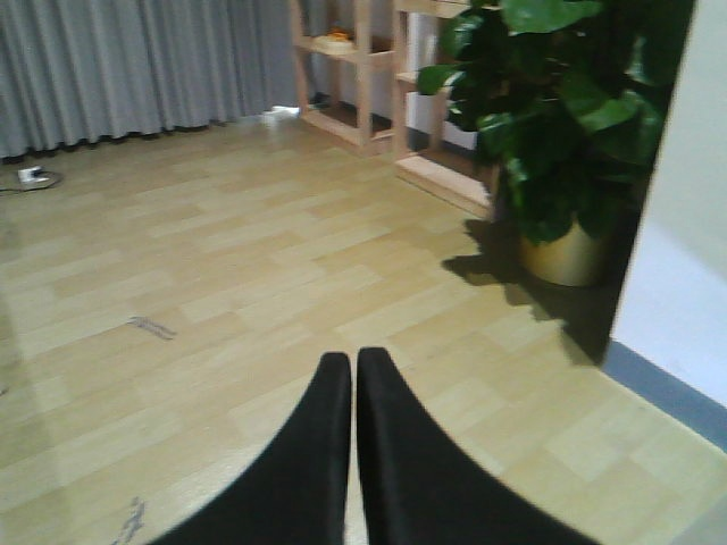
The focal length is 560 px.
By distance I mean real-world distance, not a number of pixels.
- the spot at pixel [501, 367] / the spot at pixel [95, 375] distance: 1.07 m.
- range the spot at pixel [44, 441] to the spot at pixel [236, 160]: 1.83 m.
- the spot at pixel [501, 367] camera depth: 1.51 m.
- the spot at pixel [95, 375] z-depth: 1.48 m.
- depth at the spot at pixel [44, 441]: 1.28 m.
